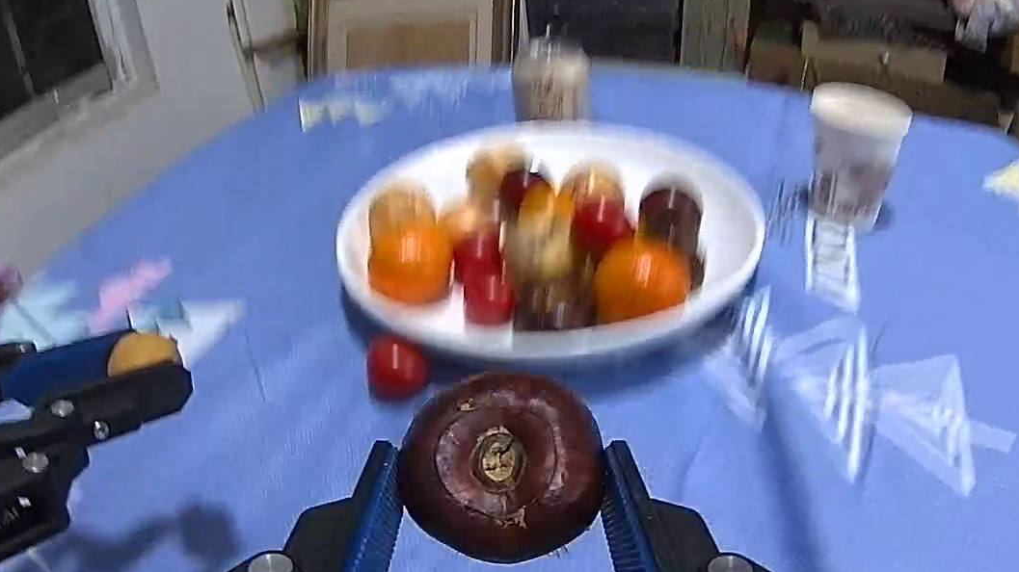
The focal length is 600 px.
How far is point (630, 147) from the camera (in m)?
0.429
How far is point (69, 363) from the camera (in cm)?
16.5
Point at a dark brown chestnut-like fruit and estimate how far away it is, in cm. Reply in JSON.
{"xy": [501, 456], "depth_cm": 11.4}
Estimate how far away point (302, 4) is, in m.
1.528
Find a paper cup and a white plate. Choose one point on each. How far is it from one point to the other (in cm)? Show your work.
Paper cup: at (861, 126), depth: about 32.1 cm
White plate: at (646, 156), depth: about 42.1 cm
Offset across the image: about 12.6 cm
Depth offset = 42.1 - 32.1 = 10.0 cm
Straight-line distance = sqrt(offset across the image^2 + depth offset^2) = sqrt(12.6^2 + 10.0^2) = 16.1 cm
